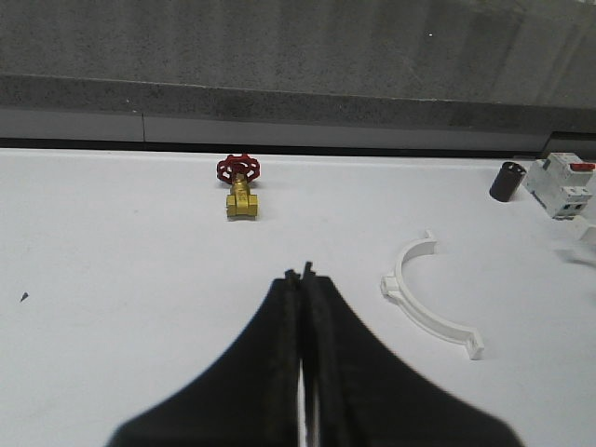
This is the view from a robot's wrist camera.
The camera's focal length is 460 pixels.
Measure the spot at (29, 88) to the spot at (10, 33), straight line. Report lengths in m.
Answer:
0.13
Please give distance of the spot at (39, 336) from the spot at (267, 33). Report lengths in m.
Answer:
0.49
Please tell me the depth of the spot at (583, 401) as seen from the camera. Report lengths in m.
Answer:
0.40
